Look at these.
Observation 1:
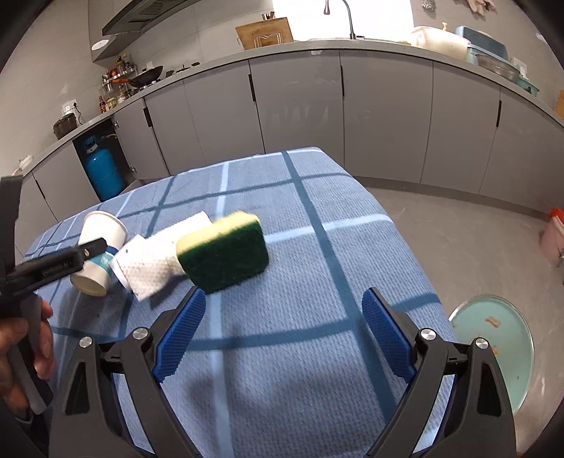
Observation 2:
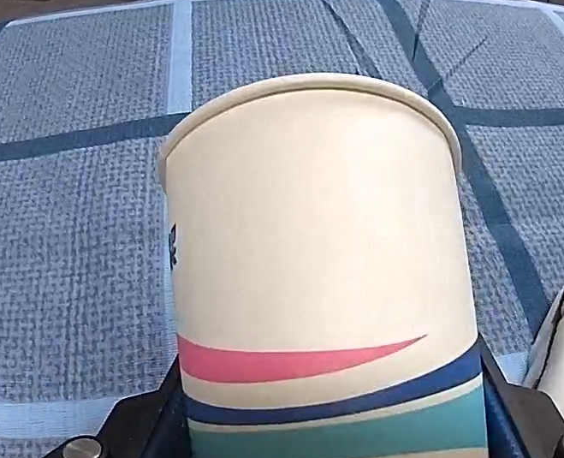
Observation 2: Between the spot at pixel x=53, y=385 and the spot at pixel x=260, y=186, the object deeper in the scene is the spot at pixel x=53, y=385.
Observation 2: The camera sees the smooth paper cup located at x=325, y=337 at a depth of 3.1 inches.
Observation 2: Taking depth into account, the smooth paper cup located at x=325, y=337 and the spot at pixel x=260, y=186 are 1.1 inches apart.
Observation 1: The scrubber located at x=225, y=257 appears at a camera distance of 6.4 inches.
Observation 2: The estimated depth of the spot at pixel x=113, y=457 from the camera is 3.1 inches.
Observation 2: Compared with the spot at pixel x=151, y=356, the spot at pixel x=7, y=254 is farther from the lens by 0.8 inches.
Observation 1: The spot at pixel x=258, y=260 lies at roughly 7.0 inches from the camera.
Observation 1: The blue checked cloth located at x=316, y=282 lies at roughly 6.8 inches from the camera.
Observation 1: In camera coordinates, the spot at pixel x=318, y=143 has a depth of 39.9 inches.
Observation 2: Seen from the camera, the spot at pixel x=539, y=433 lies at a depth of 3.1 inches.
